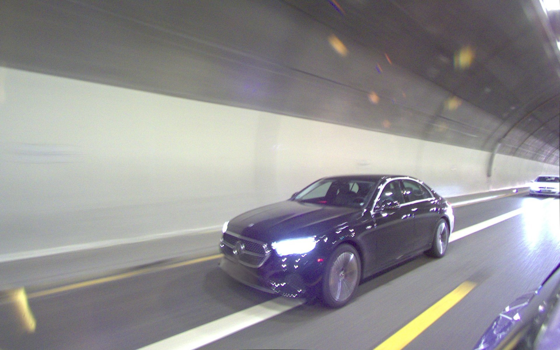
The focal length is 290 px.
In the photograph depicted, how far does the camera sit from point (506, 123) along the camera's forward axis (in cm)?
2069

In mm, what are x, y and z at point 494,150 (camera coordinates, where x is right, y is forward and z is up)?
(17038, 22605, 1571)

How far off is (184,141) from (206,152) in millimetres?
595

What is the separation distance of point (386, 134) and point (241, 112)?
282 inches

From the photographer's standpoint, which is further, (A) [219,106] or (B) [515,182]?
(B) [515,182]

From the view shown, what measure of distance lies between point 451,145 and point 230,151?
585 inches

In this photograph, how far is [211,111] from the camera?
700cm

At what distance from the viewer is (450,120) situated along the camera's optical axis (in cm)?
1521

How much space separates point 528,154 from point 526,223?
2934 centimetres

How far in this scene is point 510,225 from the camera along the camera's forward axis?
8291 millimetres

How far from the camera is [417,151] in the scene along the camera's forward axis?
14.3 meters

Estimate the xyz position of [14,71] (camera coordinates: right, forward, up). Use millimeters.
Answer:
(-4221, 4673, 1550)

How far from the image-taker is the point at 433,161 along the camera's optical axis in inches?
619

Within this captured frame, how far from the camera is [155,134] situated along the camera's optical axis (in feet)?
20.7

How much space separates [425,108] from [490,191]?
12.5 meters

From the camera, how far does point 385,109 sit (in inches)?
449

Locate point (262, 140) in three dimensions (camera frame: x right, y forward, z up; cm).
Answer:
(-38, 816, 84)

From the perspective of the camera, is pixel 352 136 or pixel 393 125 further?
pixel 393 125

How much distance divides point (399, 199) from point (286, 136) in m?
5.08

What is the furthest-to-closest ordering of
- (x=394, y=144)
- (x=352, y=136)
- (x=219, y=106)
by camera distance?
(x=394, y=144) > (x=352, y=136) > (x=219, y=106)

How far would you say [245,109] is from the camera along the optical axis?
7.59 m

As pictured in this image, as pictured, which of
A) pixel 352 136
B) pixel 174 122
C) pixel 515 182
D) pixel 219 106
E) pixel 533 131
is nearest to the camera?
pixel 174 122

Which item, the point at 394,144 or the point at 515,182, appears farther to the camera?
the point at 515,182
